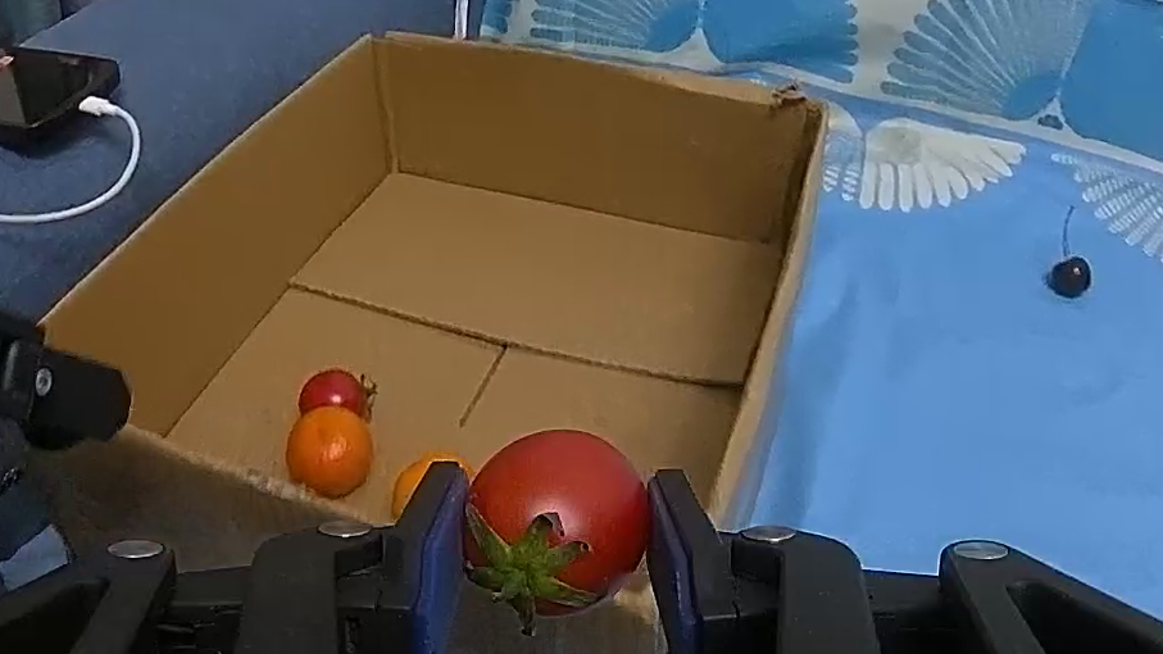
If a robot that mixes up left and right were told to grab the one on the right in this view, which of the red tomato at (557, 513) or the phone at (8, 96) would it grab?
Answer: The phone
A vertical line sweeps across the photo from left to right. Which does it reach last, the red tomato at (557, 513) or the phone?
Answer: The red tomato
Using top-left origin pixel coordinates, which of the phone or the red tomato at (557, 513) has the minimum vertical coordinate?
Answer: The phone
